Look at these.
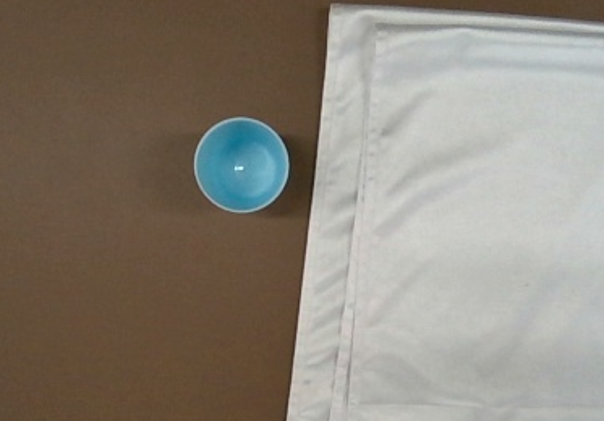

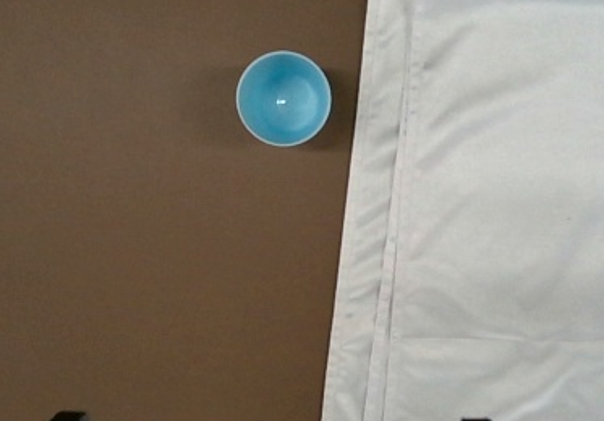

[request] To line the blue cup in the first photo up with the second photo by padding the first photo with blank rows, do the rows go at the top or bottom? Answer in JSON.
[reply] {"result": "bottom"}
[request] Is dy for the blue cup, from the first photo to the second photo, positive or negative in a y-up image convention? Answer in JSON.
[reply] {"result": "positive"}
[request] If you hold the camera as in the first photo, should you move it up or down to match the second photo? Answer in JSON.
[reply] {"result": "down"}
